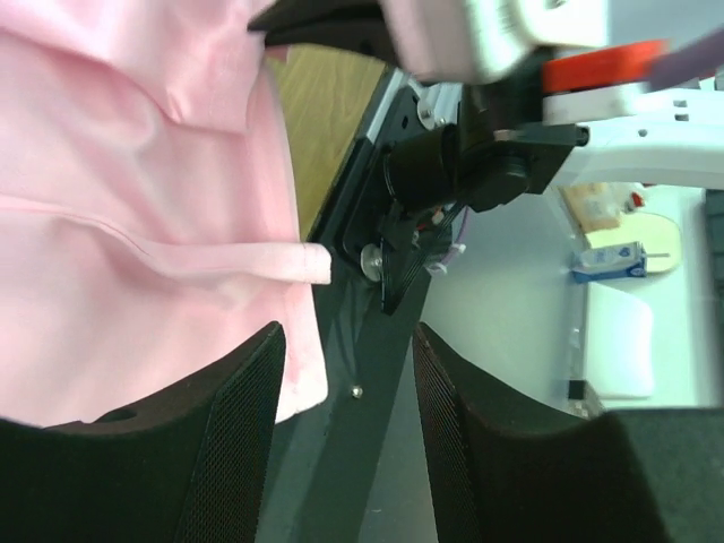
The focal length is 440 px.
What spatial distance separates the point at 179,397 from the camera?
0.280ft

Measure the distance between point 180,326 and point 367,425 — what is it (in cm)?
15.8

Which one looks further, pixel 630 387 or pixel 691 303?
pixel 691 303

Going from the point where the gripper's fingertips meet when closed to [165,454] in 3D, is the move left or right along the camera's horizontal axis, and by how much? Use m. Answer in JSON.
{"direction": "left", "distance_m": 0.022}

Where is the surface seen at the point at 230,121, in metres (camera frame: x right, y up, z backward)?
(-0.068, 0.078, -0.221)

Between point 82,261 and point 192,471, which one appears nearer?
point 192,471

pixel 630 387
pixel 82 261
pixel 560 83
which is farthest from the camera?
pixel 630 387

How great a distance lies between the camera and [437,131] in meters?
0.33

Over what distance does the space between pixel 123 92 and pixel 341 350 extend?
199mm

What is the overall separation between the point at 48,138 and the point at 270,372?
0.518ft

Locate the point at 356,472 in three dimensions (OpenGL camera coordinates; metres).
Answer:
(-0.006, -0.137, -0.308)

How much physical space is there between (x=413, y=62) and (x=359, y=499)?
28.9cm

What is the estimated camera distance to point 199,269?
21.3 centimetres

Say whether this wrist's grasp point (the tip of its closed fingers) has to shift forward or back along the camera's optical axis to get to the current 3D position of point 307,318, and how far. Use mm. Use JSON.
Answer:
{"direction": "forward", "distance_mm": 113}

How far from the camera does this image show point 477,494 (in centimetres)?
6.3

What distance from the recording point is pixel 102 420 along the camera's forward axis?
0.239 feet

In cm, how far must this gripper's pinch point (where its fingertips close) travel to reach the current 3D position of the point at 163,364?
12.0

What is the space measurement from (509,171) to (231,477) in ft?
0.82

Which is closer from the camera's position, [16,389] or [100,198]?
[16,389]

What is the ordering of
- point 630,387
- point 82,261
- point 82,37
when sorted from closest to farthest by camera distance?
point 82,37
point 82,261
point 630,387

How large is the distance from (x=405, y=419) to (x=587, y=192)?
0.61m

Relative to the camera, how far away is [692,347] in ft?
4.40

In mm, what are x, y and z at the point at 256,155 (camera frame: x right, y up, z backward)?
(-59, 66, -239)

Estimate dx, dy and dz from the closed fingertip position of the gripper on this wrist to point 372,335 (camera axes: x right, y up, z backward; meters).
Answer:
(0.012, -0.026, -0.190)

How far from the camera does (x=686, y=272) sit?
1.37 meters

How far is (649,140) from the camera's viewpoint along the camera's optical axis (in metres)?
0.27

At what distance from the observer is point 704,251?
1356 mm
